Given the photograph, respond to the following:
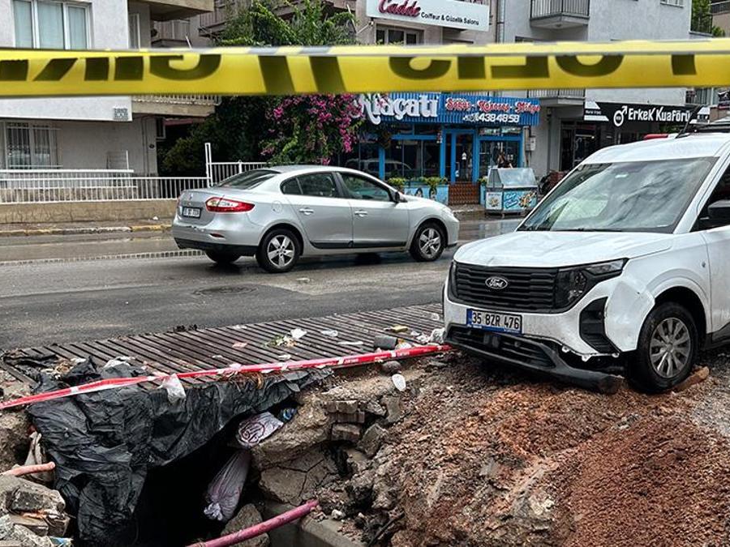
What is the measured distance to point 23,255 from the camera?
1435cm

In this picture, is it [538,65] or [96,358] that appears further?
[96,358]

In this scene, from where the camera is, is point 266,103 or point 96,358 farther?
point 266,103

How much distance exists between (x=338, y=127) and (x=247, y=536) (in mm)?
19202

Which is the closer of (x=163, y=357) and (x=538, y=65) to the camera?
(x=538, y=65)

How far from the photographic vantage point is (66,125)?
23.6 m

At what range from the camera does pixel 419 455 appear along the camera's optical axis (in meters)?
5.56

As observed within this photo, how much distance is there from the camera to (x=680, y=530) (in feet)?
14.0

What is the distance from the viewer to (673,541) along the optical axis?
4243 mm

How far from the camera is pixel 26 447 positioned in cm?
544

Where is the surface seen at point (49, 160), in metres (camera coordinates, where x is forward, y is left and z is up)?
(23.57, 9.48, 3.38)

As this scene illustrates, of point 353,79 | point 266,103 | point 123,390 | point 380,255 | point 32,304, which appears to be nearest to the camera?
point 353,79

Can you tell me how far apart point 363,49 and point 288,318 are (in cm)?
577

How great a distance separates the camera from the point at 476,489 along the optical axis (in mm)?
5076

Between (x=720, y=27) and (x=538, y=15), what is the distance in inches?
1549

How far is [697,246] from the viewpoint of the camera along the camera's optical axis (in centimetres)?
569

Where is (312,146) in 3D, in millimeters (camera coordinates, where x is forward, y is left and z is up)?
(23420, 1554, 3781)

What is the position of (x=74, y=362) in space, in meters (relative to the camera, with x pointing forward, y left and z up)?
(6.41, 2.37, -0.73)

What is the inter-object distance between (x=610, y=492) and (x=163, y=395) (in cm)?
311

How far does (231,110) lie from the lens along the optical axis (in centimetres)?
2437

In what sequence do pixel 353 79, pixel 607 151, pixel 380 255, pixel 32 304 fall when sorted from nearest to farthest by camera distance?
1. pixel 353 79
2. pixel 607 151
3. pixel 32 304
4. pixel 380 255

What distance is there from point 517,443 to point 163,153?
2624 centimetres

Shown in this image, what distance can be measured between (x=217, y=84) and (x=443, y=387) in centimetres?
381
